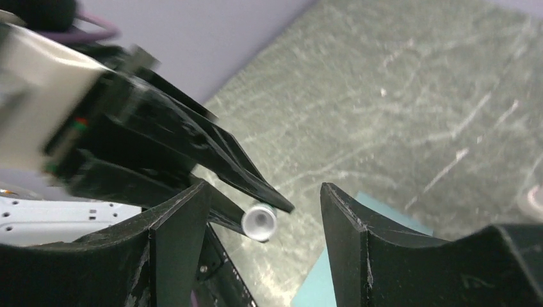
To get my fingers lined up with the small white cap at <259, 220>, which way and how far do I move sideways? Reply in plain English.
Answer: The left/right gap between the gripper fingers and the small white cap at <259, 220> measures 0.5 cm left.
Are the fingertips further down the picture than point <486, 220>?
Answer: No.
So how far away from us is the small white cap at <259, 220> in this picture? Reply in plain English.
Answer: Measured from the camera, the small white cap at <259, 220> is 16.4 cm away.
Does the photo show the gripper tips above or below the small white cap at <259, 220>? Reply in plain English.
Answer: In the photo, the gripper tips are above the small white cap at <259, 220>.
